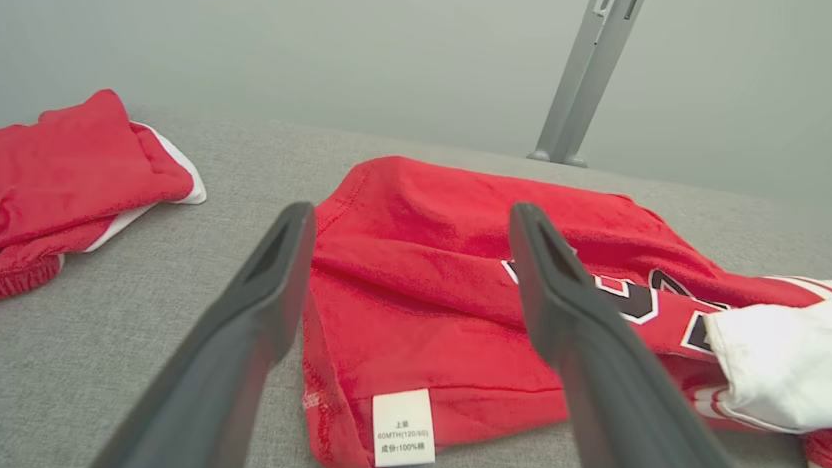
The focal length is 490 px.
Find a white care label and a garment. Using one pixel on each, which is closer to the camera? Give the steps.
White care label: at (401, 410), depth ≈ 21.8 cm
Garment: at (414, 315), depth ≈ 27.4 cm
Comparison: 21.8 < 27.4
Answer: white care label
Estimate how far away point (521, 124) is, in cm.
80.1
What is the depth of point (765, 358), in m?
0.225
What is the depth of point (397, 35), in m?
0.721
